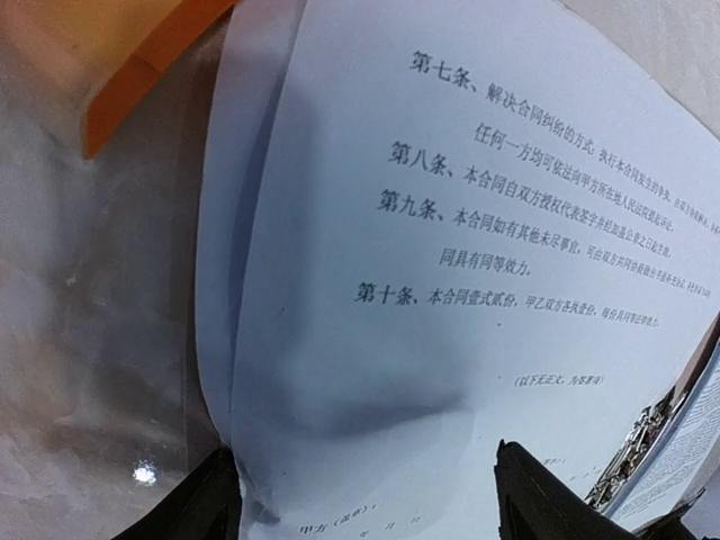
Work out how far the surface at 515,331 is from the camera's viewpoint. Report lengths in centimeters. 10.3 centimeters.
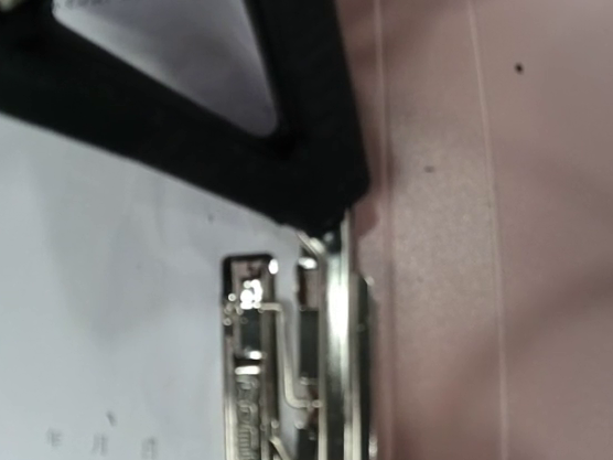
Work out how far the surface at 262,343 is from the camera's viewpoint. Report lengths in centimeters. 10.9 centimeters.
